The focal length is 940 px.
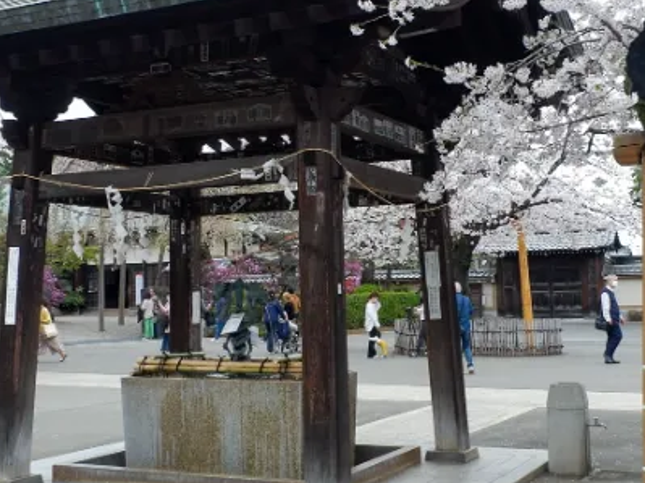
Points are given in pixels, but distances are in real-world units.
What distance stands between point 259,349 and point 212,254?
12.4 m

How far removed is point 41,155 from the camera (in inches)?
320

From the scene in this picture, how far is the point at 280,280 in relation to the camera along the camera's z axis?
36.0 m

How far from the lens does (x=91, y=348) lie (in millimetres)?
28806

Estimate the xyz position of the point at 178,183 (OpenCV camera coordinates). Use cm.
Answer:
(-113, -46, 739)

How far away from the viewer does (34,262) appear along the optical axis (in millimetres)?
8060

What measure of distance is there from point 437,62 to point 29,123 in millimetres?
3772

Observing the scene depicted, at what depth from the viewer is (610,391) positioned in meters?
15.3

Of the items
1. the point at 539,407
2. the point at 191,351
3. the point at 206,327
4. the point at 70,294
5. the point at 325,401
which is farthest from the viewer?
the point at 70,294

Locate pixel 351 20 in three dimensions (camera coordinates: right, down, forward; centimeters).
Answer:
(21, -158, 665)

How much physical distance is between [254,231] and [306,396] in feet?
101

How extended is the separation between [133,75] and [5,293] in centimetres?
219

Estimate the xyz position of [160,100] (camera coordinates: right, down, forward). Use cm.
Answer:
(-156, -136, 903)

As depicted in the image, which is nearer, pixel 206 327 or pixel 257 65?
pixel 257 65

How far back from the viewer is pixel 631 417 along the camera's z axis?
12195mm

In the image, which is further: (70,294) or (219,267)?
(70,294)

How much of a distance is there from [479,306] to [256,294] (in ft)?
42.8

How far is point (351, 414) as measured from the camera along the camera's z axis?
759 cm

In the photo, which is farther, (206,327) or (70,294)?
(70,294)

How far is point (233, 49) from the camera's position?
7310 millimetres

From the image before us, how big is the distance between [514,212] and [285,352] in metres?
13.3

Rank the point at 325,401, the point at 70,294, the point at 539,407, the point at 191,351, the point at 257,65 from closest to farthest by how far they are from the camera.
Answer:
the point at 325,401, the point at 257,65, the point at 191,351, the point at 539,407, the point at 70,294

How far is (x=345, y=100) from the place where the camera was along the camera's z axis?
6.97m
